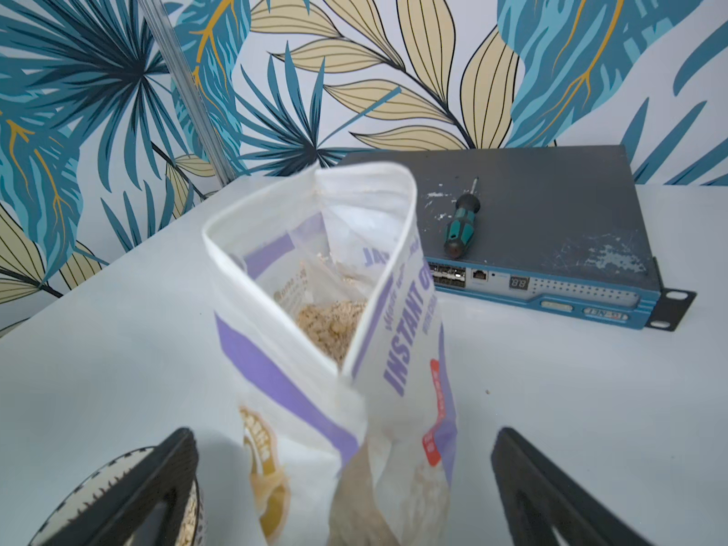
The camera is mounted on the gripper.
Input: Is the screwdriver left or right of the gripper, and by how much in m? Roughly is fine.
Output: Around 0.12m right.
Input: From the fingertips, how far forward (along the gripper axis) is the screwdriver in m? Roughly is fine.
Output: Something like 0.24m.
